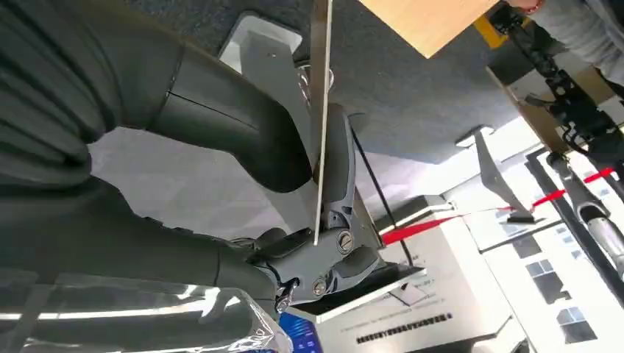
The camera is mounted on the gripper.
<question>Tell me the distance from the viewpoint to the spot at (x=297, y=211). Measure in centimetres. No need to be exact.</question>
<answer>Roughly 101cm.</answer>
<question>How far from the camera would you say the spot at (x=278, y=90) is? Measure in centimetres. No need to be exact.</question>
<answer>Roughly 115cm.</answer>
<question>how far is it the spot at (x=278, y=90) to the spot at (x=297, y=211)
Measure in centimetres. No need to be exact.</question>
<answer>Roughly 45cm.</answer>
